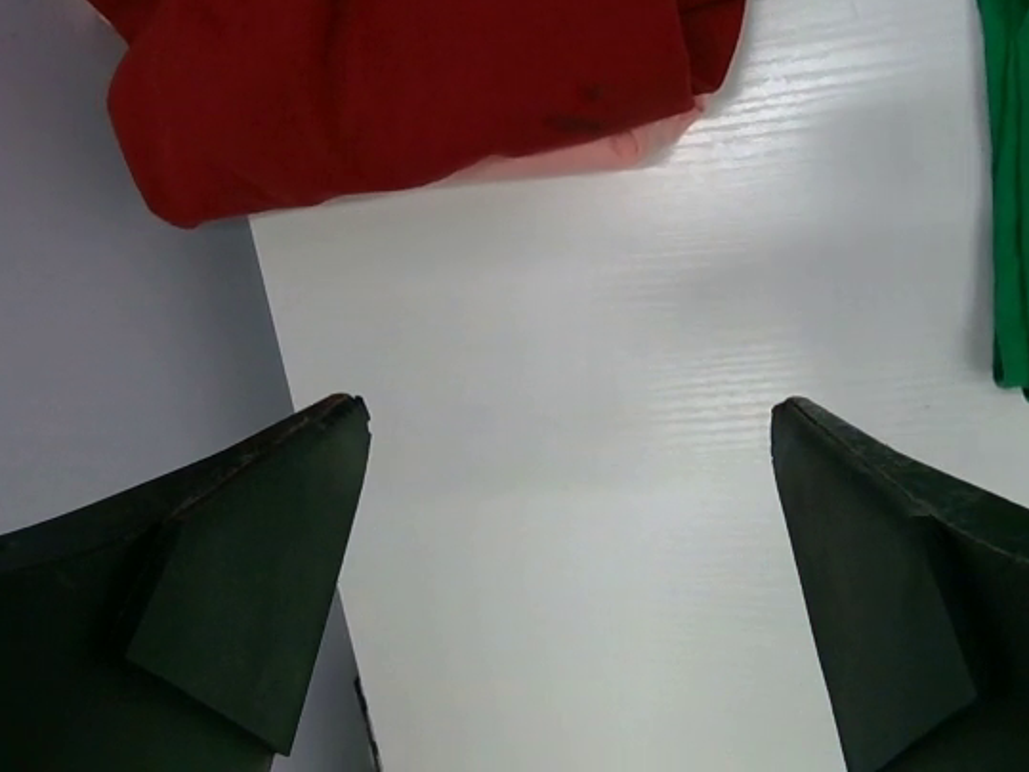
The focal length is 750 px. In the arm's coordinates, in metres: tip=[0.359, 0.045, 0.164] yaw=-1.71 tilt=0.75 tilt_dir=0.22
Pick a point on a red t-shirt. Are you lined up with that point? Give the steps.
Red t-shirt: pixel (417, 25)
Spot straight below the gripper: (699, 294)
Offset right in the picture ≈ -0.080 m
Offset up in the picture ≈ 0.093 m
Picture right, in the arm's axes = (cos(yaw), sin(yaw)) = (cos(-1.71), sin(-1.71)) = (-0.139, -0.990)
Picture up, in the arm's axes = (-sin(yaw), cos(yaw)) = (0.990, -0.139)
Move = offset right × picture right + offset up × picture up = -0.080 × (-0.139, -0.990) + 0.093 × (0.990, -0.139) = (0.103, 0.066) m
Target = tip + move = (0.359, 0.045) + (0.103, 0.066) = (0.462, 0.111) m
Distance to move = √(0.103² + 0.066²) = 0.122 m
Lined up (within 0.02 m)? 0.122 ≥ 0.02, so no
